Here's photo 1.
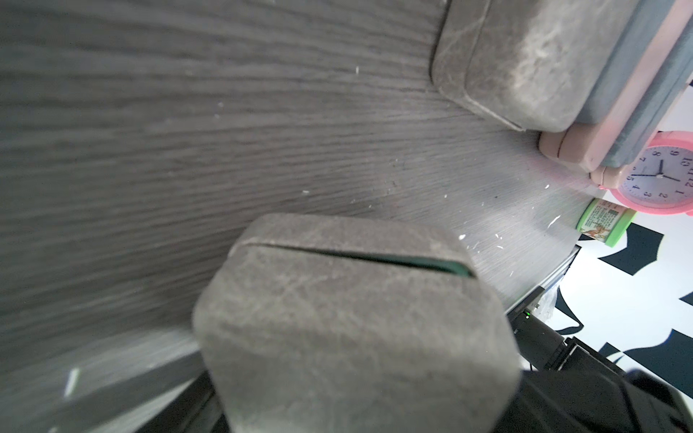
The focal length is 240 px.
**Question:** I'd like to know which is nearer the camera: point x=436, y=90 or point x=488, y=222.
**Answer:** point x=436, y=90

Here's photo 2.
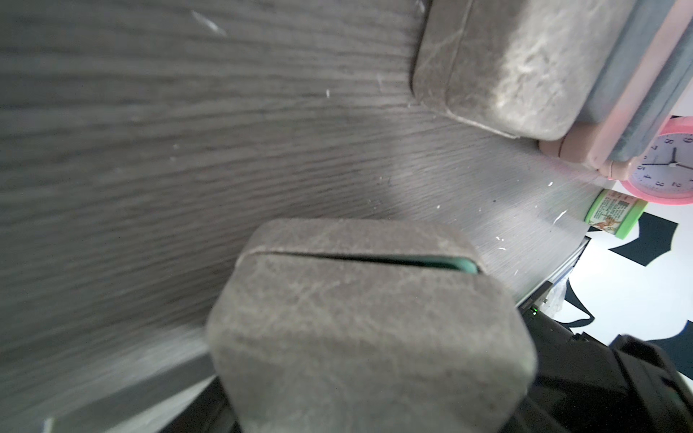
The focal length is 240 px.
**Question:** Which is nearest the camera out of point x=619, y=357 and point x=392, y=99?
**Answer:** point x=392, y=99

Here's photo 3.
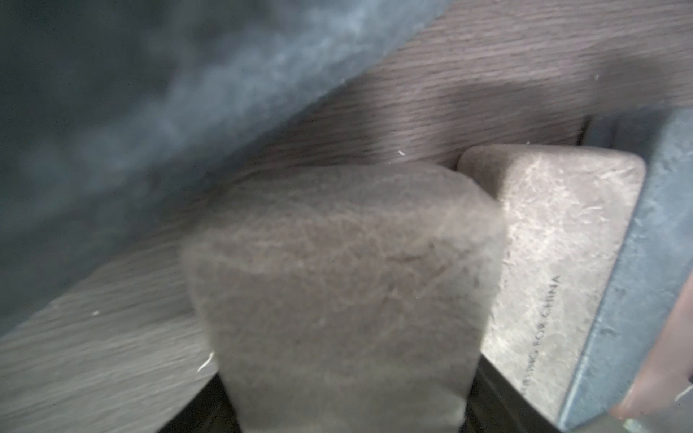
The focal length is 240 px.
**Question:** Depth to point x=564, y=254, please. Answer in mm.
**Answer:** 95

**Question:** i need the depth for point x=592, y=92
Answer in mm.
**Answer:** 114

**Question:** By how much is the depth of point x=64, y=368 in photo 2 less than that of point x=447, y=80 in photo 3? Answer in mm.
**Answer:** 40

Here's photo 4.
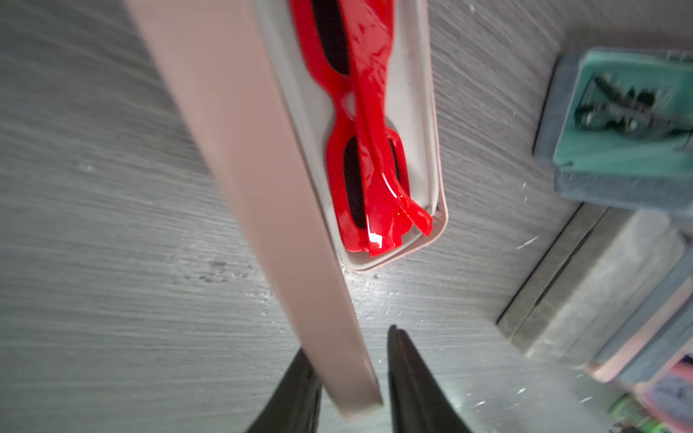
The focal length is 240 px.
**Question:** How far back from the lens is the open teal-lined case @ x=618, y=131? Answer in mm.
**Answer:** 169

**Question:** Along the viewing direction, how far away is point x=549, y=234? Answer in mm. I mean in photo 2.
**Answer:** 303

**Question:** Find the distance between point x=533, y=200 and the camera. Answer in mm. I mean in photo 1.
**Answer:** 222

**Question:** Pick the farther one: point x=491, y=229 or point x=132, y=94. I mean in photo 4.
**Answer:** point x=491, y=229

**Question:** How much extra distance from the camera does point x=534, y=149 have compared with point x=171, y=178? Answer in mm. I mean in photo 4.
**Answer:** 64

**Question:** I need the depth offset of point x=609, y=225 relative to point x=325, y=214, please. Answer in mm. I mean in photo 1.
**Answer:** 305

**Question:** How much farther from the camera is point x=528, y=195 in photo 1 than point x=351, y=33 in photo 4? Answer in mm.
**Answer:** 113

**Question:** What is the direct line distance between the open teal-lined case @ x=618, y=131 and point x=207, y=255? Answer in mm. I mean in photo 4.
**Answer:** 274

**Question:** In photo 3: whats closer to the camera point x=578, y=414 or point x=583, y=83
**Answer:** point x=583, y=83

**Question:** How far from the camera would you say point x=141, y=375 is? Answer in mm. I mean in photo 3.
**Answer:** 99

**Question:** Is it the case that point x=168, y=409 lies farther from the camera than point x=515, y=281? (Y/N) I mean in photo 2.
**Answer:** N

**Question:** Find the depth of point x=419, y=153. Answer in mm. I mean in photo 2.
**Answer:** 93

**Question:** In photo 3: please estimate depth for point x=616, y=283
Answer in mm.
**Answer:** 110

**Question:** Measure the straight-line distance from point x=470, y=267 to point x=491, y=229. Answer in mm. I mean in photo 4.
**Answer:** 32

